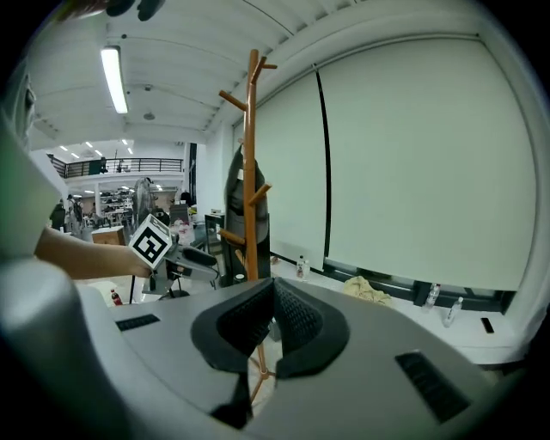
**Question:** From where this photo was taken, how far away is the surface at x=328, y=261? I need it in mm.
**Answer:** Approximately 1116 millimetres.

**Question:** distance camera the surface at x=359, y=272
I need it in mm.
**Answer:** Approximately 1007 millimetres.

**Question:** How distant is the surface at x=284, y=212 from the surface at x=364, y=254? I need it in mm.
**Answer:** Looks like 864 millimetres.

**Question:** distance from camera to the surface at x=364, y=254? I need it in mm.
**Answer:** It's roughly 861 millimetres from the lens.

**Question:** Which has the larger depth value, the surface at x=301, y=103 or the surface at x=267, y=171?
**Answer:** The surface at x=267, y=171, it's more distant.

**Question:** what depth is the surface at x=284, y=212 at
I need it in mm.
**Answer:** About 1392 millimetres from the camera.

